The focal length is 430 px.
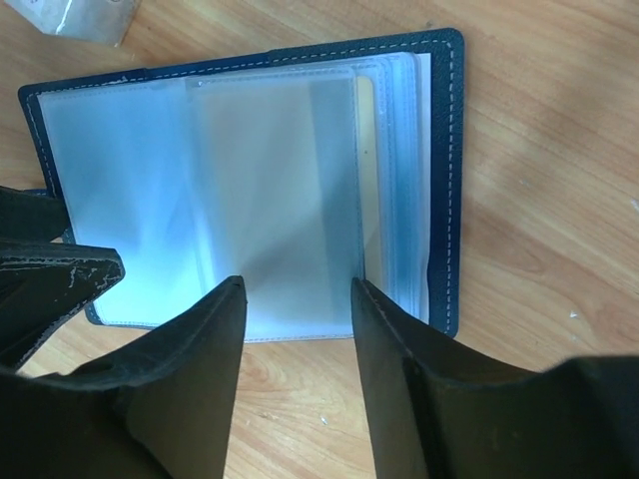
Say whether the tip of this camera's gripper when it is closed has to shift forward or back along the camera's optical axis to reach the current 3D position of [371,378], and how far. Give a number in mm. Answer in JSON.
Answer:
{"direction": "back", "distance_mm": 21}

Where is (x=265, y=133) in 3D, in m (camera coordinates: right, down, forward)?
(-0.018, -0.035, 0.142)

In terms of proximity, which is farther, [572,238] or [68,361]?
[68,361]

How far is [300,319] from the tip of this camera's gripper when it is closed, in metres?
0.021

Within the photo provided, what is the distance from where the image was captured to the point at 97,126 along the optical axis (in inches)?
6.02

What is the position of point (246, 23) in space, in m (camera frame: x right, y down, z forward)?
(-0.024, -0.071, 0.138)

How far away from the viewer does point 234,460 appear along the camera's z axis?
20.5 centimetres

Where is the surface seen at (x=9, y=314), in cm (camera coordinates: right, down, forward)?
(-9.1, 2.2, 12.1)

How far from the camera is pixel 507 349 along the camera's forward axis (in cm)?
15.7

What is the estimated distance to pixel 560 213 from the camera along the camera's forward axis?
138mm

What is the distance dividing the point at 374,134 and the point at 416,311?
2.53 inches

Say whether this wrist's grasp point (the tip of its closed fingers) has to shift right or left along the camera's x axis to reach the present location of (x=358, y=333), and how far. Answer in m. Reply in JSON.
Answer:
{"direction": "right", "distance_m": 0.025}

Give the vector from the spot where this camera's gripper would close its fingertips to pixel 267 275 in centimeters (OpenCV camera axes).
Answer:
(-0.8, -0.4, 1.1)

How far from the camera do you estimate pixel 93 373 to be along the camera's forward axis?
6.7 centimetres

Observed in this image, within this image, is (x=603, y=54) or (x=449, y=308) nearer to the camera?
(x=603, y=54)

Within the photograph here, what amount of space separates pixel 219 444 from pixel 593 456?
92 millimetres

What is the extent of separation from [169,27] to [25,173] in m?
0.091

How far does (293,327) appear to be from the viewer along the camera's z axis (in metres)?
0.166

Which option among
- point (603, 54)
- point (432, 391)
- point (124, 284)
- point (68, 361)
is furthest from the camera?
point (68, 361)

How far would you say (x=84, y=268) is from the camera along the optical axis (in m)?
0.135

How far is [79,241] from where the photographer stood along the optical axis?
0.171m

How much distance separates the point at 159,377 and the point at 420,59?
0.369 ft

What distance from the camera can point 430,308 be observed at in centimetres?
15.5

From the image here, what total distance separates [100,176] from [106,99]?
29 millimetres

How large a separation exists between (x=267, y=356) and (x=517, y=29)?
0.147 m

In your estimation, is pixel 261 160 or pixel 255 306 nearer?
pixel 261 160

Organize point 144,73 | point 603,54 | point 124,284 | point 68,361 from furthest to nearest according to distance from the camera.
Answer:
point 68,361
point 124,284
point 144,73
point 603,54
